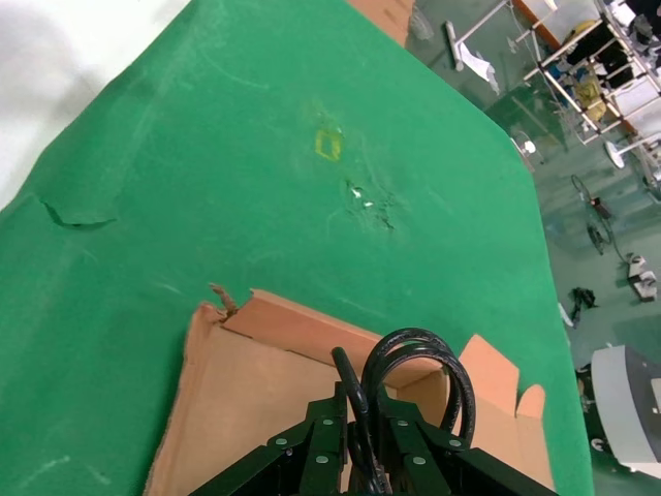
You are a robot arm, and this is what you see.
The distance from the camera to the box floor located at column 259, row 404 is 28.2 cm.
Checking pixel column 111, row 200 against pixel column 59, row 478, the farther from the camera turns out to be pixel column 111, row 200.
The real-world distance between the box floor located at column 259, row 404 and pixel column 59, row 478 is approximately 11.8 cm.
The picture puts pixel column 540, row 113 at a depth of 378.4 cm.
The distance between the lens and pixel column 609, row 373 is 190.3 cm.
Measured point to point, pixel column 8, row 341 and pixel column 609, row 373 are 231.8 cm apart.
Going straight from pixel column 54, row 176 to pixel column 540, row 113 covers 431.6 cm.
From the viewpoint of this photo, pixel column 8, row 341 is 20.5 cm away.
